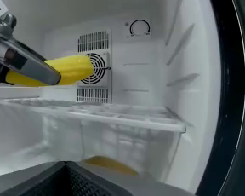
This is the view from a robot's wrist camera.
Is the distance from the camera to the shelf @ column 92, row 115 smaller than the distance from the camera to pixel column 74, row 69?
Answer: yes
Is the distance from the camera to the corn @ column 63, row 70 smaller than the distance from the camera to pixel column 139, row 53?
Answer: yes
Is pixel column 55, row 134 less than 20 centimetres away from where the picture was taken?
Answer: no
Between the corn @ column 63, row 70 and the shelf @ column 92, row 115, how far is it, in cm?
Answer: About 9.0 centimetres, straight-line.
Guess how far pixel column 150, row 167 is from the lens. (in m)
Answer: Maybe 0.311 metres.
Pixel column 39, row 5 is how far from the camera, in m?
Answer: The depth is 0.216 metres.
